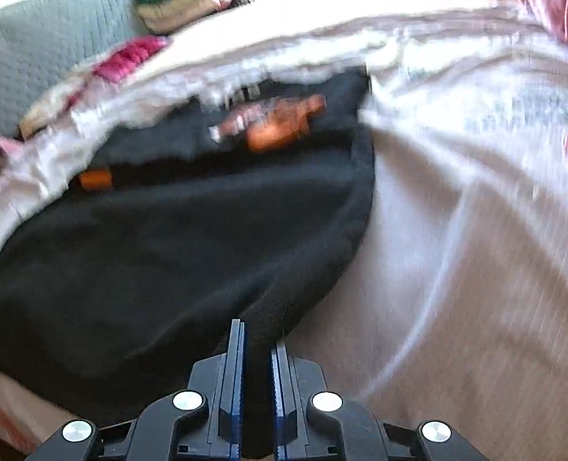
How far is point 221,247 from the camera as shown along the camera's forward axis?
0.23 m

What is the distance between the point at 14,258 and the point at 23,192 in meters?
0.32

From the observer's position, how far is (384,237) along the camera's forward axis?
8.11 inches

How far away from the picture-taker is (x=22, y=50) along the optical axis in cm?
100.6

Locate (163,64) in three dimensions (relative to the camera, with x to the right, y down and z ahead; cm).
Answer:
(-38.1, -54.9, 102.5)

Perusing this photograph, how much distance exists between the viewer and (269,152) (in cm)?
31.3

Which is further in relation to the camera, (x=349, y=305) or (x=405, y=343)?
(x=349, y=305)

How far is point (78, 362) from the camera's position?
0.632 ft

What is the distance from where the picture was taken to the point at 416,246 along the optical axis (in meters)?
0.19

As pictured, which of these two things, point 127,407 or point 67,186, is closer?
point 127,407

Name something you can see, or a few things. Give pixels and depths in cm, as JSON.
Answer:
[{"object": "garment", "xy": [155, 270], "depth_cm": 23.8}]

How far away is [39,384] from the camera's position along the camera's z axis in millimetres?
202

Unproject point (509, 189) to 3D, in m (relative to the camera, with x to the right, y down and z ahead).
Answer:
(0.128, -0.024, 0.170)

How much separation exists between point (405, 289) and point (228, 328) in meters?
0.09

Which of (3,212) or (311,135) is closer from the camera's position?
(311,135)

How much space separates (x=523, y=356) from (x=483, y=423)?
3.6 centimetres

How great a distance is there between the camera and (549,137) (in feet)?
0.77

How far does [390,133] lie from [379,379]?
191mm
